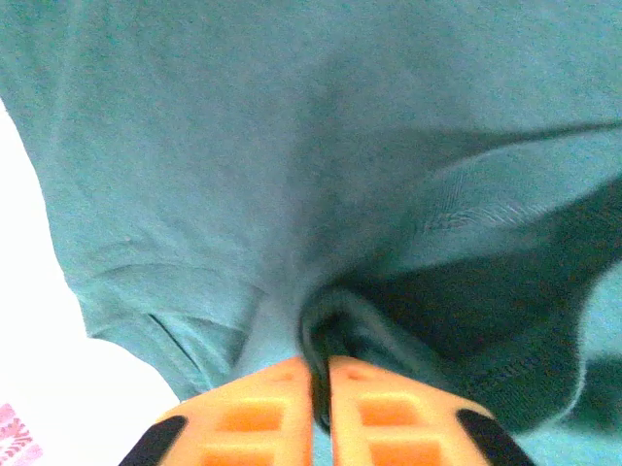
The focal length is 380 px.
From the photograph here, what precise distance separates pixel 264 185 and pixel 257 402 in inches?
3.07

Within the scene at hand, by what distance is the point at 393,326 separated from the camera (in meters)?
0.120

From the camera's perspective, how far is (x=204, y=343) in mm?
180

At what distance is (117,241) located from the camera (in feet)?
0.587

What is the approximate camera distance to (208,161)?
13.8 cm

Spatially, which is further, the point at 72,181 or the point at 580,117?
the point at 72,181

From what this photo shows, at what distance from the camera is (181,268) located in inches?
6.54

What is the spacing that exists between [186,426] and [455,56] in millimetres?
99

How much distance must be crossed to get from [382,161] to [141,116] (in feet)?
0.311

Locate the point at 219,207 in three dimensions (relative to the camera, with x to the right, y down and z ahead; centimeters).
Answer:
(-3.6, -1.0, 14.4)

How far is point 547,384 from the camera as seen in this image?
0.338 feet

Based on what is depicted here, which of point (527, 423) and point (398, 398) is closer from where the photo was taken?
point (398, 398)

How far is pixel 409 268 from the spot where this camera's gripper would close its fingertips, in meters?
0.042

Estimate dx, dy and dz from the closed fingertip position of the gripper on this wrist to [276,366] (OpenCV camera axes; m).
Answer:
(-0.010, -0.005, -0.011)

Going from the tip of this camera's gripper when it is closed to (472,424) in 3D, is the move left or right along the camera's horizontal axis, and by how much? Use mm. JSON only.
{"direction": "right", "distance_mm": 23}

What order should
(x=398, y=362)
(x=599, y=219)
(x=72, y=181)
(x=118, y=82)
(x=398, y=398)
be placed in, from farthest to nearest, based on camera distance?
1. (x=72, y=181)
2. (x=118, y=82)
3. (x=398, y=362)
4. (x=599, y=219)
5. (x=398, y=398)

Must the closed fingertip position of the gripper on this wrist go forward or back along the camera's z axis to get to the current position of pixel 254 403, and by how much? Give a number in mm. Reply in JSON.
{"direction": "back", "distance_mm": 23}

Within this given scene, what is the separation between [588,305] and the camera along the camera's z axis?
98mm

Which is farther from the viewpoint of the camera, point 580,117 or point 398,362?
point 398,362

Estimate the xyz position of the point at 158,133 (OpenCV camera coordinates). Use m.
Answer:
(-0.059, -0.038, 0.143)

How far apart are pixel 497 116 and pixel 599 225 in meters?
0.037

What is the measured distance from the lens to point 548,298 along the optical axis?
103 millimetres

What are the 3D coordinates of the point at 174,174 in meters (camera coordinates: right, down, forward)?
(-0.055, -0.023, 0.147)

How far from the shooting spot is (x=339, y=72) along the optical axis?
0.350ft

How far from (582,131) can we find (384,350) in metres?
0.078

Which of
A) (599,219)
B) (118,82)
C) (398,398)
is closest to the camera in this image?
(398,398)
